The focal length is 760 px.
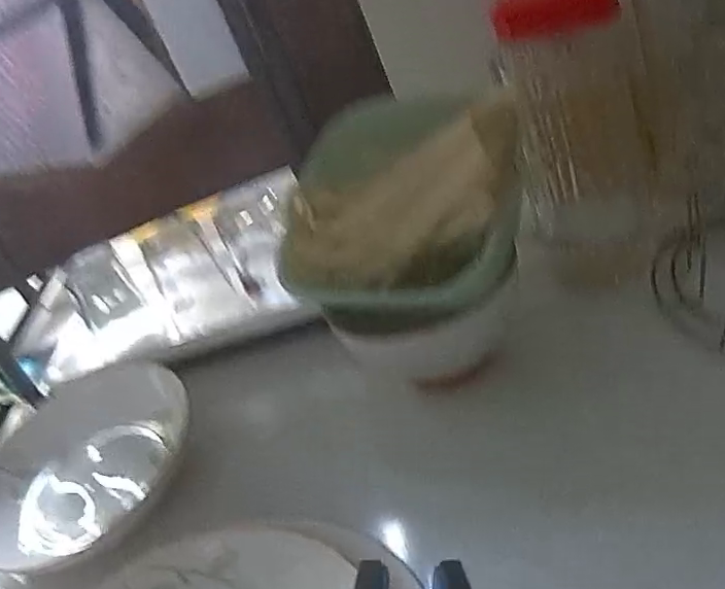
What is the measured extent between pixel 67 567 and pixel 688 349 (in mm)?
403

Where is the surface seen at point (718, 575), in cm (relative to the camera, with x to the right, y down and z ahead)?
(15.5, 11.8, 28.9)

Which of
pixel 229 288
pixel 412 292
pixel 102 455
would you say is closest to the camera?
pixel 412 292

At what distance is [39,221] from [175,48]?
0.18 metres

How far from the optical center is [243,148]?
508mm

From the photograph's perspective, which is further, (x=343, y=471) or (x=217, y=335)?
(x=217, y=335)

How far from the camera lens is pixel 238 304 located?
1.931 feet

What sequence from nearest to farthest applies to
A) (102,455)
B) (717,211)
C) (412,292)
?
(412,292) < (717,211) < (102,455)

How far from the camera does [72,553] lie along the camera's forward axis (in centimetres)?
39.9

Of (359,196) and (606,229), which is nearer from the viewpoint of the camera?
(359,196)

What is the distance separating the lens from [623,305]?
1.505ft

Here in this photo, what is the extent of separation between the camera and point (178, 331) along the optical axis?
1.932ft

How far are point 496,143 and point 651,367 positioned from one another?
0.15 m

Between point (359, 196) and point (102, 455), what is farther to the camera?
point (102, 455)

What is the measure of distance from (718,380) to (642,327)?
6.5cm

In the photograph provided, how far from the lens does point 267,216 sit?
22.82 inches

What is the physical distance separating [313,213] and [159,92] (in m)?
0.14

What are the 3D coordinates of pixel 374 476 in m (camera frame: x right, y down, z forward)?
(0.006, 0.100, 0.415)

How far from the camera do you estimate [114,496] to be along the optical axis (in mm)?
478

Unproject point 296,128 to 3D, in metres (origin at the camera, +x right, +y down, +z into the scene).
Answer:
(-0.044, -0.110, 0.493)

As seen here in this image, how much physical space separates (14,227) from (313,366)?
252mm

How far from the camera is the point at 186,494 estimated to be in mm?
455

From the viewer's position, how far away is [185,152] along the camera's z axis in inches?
20.04
